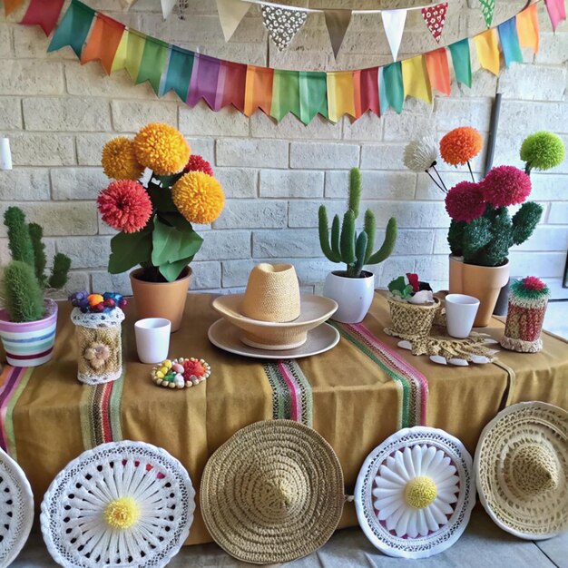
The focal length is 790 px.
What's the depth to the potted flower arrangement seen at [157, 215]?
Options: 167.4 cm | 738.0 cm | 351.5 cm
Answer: 167.4 cm
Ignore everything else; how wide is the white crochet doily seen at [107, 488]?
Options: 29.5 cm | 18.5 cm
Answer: 29.5 cm
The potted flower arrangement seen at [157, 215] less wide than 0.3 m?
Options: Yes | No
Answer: Yes
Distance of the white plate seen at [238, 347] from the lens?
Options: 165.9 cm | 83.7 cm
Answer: 165.9 cm
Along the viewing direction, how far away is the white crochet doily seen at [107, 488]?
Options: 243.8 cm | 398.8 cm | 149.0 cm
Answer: 149.0 cm
